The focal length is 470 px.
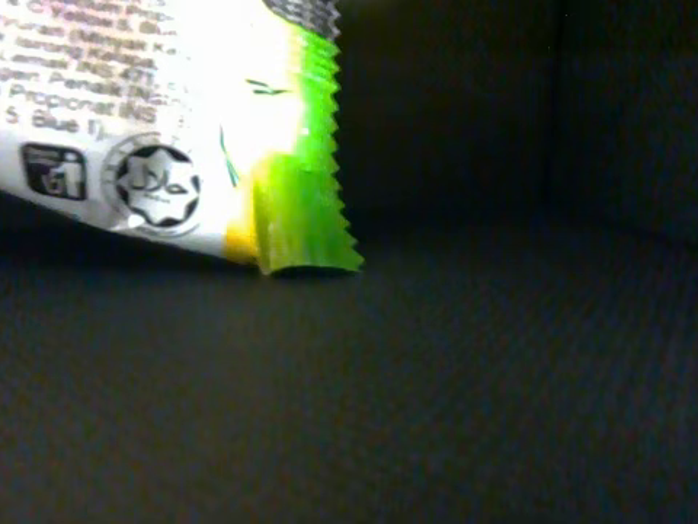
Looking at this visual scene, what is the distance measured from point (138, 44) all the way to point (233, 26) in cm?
1.1

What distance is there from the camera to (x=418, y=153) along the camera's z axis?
0.08 metres

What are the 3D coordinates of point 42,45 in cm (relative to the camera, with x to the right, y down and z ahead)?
(-2.7, -1.9, 4.0)

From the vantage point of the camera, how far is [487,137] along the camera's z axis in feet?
0.27

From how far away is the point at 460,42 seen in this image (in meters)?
0.08

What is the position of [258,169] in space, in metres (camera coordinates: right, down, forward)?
(-0.009, -0.010, 0.049)

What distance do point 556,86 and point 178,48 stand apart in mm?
65

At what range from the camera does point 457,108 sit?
0.08 meters

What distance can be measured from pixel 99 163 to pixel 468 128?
0.200 feet

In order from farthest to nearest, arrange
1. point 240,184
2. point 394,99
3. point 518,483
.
1. point 394,99
2. point 240,184
3. point 518,483

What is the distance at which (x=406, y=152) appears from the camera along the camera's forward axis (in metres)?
0.08

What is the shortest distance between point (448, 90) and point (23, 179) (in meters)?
0.06

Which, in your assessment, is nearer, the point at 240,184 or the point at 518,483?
the point at 518,483

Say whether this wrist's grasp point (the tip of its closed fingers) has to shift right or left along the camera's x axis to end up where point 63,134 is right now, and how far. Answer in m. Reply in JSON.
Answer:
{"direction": "left", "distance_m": 0.019}

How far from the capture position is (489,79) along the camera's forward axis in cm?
8.1

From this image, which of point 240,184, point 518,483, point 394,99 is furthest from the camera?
point 394,99

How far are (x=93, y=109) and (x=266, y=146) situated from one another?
0.02 metres

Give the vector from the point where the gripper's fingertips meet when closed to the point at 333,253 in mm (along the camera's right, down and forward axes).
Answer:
(5, -35, -44)

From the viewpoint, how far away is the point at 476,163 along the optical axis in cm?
8.5

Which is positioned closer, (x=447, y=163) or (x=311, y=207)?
(x=311, y=207)

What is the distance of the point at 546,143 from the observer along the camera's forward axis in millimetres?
85

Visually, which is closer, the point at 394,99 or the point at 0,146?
the point at 0,146

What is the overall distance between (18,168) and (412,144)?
0.193 feet

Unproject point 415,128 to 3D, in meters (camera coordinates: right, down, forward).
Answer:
(0.011, -0.023, 0.081)

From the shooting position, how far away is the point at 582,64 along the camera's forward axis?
79mm

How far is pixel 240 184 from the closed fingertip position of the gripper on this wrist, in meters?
0.06
